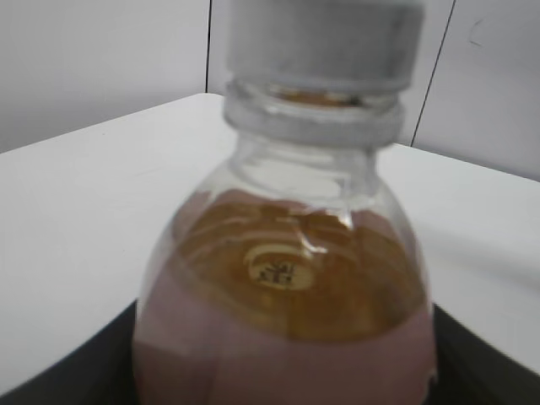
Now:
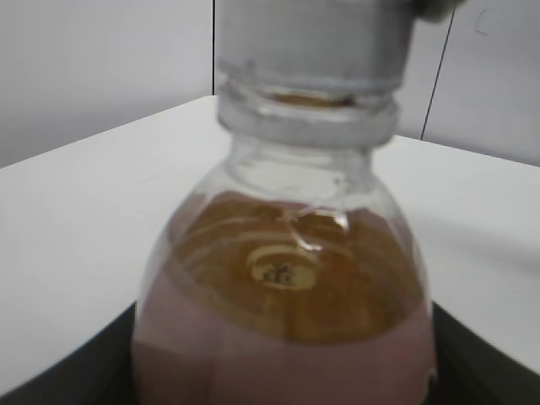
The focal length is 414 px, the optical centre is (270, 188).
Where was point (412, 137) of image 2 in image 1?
[405, 145]
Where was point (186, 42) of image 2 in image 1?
[182, 38]
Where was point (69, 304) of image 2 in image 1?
[55, 296]
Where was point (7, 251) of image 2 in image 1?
out of view
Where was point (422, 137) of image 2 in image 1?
[413, 146]
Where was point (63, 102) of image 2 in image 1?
[56, 92]
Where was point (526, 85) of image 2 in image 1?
[517, 97]
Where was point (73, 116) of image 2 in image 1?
[65, 107]
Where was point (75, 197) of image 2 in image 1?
[64, 188]
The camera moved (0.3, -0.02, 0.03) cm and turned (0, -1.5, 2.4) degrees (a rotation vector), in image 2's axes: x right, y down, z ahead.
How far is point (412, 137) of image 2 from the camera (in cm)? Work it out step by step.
Same point in image 1: (405, 145)
Lens distortion: small
With the camera's turn undone = (405, 145) rotated by (0, 1.5, -2.4) degrees = (415, 139)
Disparity in x = 415 − 412 = 3 px, too small to triangulate
Depth by eye ≈ 59.5 cm
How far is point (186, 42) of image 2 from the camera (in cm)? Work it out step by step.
Same point in image 1: (182, 38)
Lens distortion: small
With the camera's turn undone = (182, 38) rotated by (0, 1.5, -2.4) degrees = (187, 42)
Disparity in x = 187 − 186 = 1 px, too small to triangulate
Depth by eye ≈ 64.1 cm
